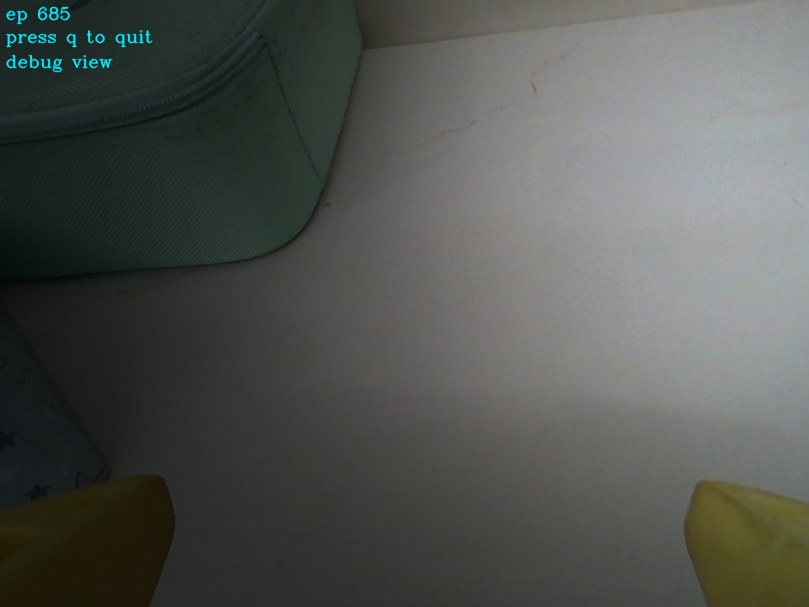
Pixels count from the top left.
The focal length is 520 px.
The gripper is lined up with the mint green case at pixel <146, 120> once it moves 0.099m left and 0.053m up.
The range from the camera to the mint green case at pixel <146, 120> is 0.181m.
